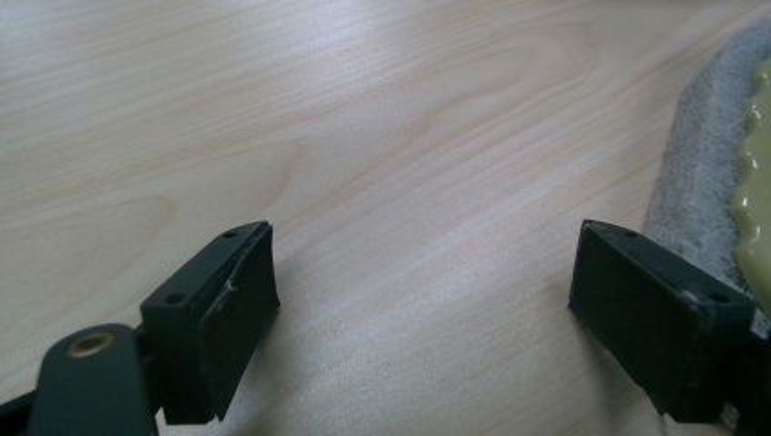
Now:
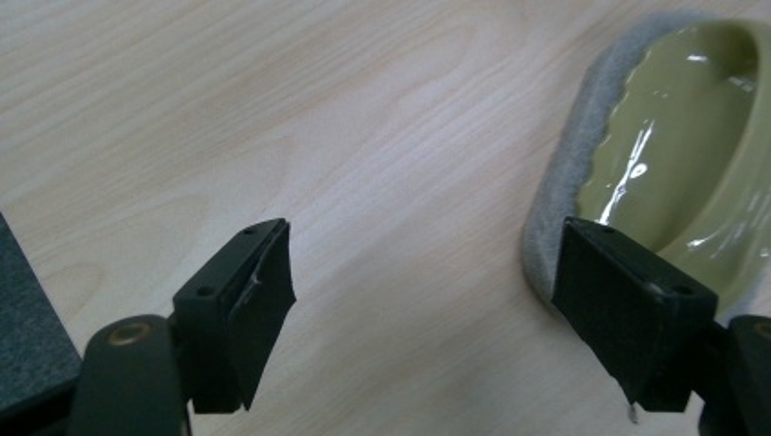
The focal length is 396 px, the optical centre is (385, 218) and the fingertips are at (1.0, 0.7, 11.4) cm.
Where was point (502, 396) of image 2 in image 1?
out of view
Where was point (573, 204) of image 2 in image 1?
[726, 215]
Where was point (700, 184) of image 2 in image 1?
out of view
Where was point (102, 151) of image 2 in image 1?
[63, 140]
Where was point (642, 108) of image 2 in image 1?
out of view
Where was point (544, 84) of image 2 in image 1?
[628, 105]
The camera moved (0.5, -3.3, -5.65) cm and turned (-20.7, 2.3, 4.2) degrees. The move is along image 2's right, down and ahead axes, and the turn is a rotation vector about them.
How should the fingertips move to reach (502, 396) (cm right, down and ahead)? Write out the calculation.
Match in image 1: out of view, so can't triangulate
Depth ≈ 15.3 cm
Right of the camera = (x − centre x) × depth / focal length = (502 − 385) × 15.3 / 396 = 4.5 cm
Down from the camera = (y − centre y) × depth / focal length = (396 − 218) × 15.3 / 396 = 6.9 cm
From the fingertips = (right, down, depth) − fingertips = (4.5, 6.9, 15.3) − (1.0, 0.7, 11.4) = (3.5, 6.2, 3.9) cm
Between the fingers? no
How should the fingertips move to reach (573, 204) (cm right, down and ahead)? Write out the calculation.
Match in image 1: (726, 215)
Lens distortion: small
Corrected for the turn = (726, 215) rotated by (20.7, -2.3, -4.2) degrees = (719, 41)
Parallax in y = 41 − 204 = -163 px
Pixels from centre = 41 − 218 = -177 px
Depth = (focal length × move down − pixels from centre × move ahead) / parallax = (396 × (-3.3) − (-177) × (-5.65)) / (-163) = (-1306.8 − 1000.05) / (-163) = -2306.85 / (-163) = 14.2 cm
Right of the camera = (x − centre x) × depth / focal length = (573 − 385) × 14.2 / 396 = 6.7 cm
Down from the camera = (y − centre y) × depth / focal length = (204 − 218) × 14.2 / 396 = -0.5 cm
From the fingertips = (right, down, depth) − fingertips = (6.7, -0.5, 14.2) − (1.0, 0.7, 11.4) = (5.7, -1.2, 2.8) cm
Between the fingers? no
